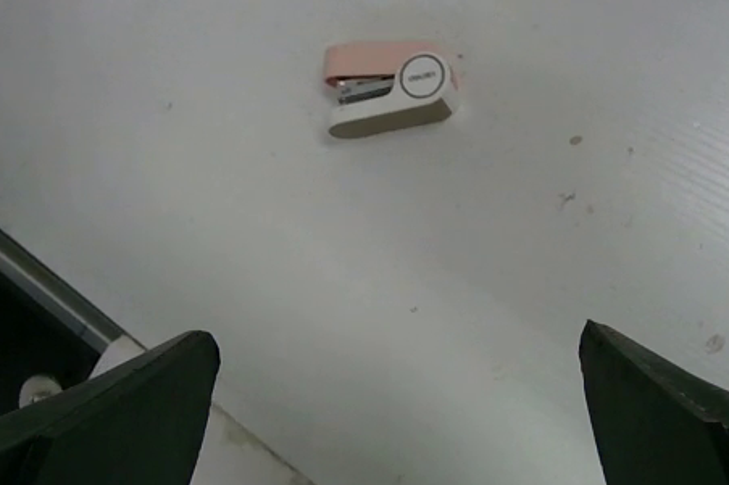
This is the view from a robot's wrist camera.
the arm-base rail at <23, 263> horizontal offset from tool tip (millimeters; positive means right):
-226
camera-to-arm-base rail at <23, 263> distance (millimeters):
369
